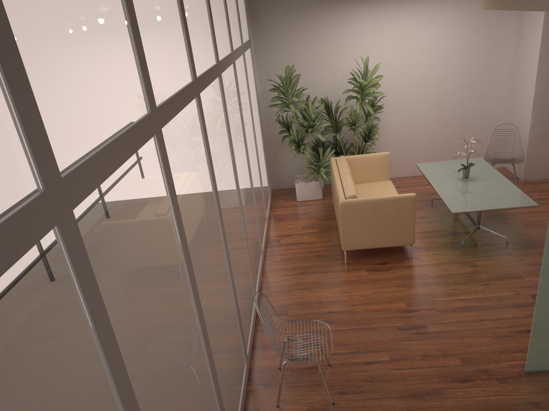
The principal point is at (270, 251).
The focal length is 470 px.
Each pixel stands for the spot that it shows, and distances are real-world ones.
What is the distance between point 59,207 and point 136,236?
57 centimetres

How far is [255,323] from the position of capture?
486 cm

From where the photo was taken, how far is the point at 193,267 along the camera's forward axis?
8.75 ft

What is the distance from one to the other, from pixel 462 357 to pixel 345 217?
81.9 inches

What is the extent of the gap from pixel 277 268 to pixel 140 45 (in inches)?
156

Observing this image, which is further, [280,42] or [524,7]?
[280,42]

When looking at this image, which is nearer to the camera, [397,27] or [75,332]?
[75,332]

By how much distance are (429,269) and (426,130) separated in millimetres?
3340

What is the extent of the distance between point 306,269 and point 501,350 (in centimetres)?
234

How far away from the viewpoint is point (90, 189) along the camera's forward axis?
1498mm

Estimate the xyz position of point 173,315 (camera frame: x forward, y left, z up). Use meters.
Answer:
(2.25, 0.46, -0.31)

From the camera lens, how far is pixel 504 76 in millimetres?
7327

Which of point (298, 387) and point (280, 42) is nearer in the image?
point (298, 387)

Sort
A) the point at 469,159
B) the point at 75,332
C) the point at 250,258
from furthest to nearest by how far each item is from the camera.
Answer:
1. the point at 469,159
2. the point at 250,258
3. the point at 75,332

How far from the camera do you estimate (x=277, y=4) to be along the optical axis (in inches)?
277

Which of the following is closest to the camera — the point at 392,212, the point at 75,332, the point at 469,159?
the point at 75,332

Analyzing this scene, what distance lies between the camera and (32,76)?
4.09 ft

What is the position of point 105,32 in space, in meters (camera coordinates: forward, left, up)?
(1.73, 0.61, 0.80)

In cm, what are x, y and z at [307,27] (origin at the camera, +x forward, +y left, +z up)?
(715, -55, 339)

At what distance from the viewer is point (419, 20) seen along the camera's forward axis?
7.03 meters

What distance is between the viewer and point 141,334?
1832 mm

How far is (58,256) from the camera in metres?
1.29

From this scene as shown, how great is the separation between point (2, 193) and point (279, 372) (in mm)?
3375
